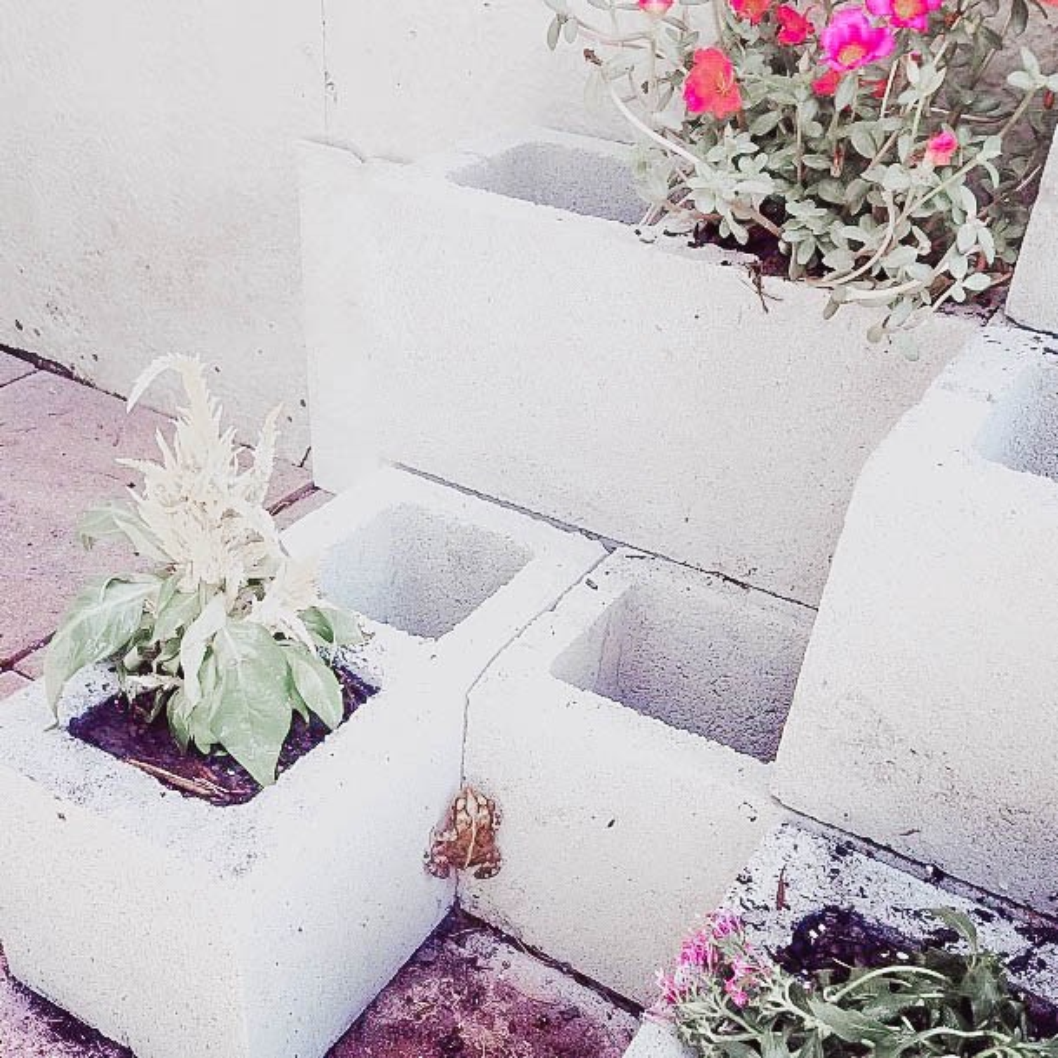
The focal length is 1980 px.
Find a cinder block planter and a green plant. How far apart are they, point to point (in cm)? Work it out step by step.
Cinder block planter: at (589, 360), depth ≈ 114.3 cm
Green plant: at (205, 596), depth ≈ 95.6 cm
Gap across the image ≈ 23.1 cm
Depth gap = 114.3 - 95.6 = 18.7 cm
Straight-line distance = √(gap across the image² + depth gap²) = √(23.1² + 18.7²) = 29.7 cm
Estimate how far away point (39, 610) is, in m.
1.314
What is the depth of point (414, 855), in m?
1.063
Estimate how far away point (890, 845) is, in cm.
97.2
